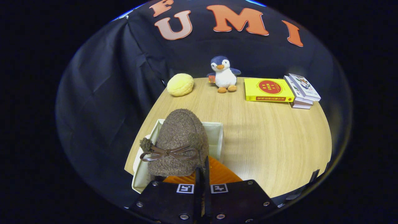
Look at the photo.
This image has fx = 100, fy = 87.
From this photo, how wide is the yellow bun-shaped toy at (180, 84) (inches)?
About 6.3 inches.

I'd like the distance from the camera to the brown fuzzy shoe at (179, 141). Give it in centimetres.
Roughly 13.0 centimetres from the viewpoint.

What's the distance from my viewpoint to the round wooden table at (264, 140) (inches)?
Looks like 13.4 inches.

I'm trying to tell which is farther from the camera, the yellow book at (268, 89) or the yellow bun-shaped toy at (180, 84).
Probably the yellow bun-shaped toy.

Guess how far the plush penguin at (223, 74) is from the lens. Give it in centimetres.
Depth: 50.9 centimetres.

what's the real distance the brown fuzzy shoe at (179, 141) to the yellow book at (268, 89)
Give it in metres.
0.531 metres or so.

